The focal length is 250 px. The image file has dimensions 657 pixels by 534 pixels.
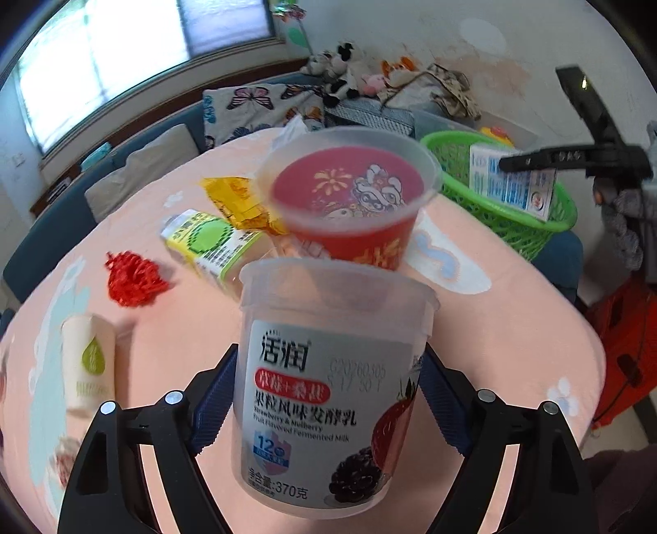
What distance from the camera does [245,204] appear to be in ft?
0.59

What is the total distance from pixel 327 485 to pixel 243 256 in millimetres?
157

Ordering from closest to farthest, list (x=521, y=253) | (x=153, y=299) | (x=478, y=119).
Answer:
(x=153, y=299) → (x=521, y=253) → (x=478, y=119)

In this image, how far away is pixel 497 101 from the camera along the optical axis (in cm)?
60.3

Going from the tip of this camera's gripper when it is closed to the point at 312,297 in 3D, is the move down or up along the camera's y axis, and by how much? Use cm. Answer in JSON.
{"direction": "up", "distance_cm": 2.9}

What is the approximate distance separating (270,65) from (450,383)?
171.7 centimetres

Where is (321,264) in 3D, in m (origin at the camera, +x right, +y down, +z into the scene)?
(-0.002, -0.005, 0.080)

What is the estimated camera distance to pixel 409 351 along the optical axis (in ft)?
0.27

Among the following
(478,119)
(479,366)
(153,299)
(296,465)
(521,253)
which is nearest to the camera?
(296,465)

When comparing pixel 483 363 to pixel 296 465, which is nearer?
pixel 296 465

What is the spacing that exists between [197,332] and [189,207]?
217 millimetres

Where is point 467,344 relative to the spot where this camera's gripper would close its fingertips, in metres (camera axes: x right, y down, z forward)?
(0.102, 0.013, 0.031)

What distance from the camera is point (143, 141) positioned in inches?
31.50

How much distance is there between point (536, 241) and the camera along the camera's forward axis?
235 mm

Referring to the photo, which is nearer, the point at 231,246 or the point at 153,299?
the point at 231,246

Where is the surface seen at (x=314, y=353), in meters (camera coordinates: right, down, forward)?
(-0.004, 0.022, 0.071)

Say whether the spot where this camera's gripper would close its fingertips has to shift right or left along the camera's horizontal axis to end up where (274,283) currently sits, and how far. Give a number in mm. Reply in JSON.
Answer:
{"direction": "left", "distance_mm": 18}

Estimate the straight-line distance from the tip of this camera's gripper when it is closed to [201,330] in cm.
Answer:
12.3

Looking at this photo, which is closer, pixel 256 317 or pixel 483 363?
pixel 256 317

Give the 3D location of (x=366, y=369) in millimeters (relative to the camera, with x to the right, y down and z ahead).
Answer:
(12, 27, 72)

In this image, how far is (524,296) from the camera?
177 mm

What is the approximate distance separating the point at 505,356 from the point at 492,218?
0.534 feet

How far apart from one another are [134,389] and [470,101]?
3.739ft

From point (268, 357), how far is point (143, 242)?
0.33 metres

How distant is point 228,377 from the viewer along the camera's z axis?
0.09 m

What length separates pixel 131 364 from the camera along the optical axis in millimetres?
174

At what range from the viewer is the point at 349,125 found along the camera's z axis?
108.3 centimetres
